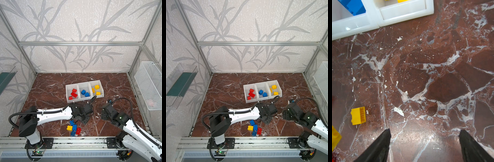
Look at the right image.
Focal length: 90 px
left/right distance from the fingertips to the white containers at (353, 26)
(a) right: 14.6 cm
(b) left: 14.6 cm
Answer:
b
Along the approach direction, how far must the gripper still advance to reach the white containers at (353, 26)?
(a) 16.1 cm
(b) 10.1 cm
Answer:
a
